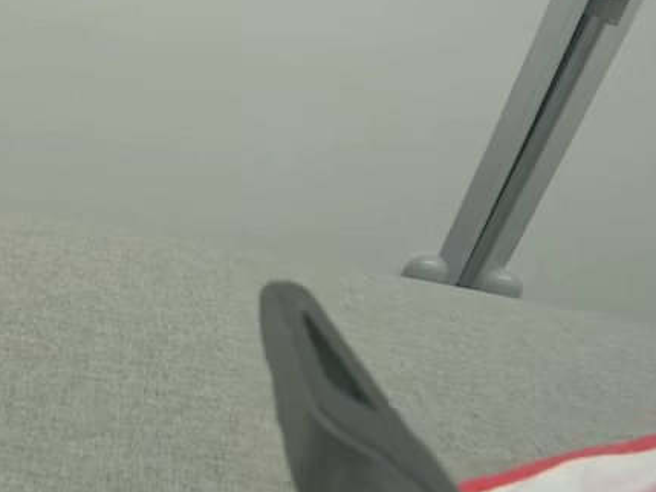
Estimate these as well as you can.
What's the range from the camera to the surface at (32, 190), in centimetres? 64.8 cm.
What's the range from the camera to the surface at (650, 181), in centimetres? 72.5 cm.
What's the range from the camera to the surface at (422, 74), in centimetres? 64.9 cm.
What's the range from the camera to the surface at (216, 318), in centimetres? 31.5 cm.
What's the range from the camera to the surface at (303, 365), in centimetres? 8.9 cm.
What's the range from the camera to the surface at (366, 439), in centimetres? 8.0 cm.
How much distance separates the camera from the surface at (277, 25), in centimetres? 61.2 cm.
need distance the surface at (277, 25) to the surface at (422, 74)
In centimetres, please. 12.6 cm.
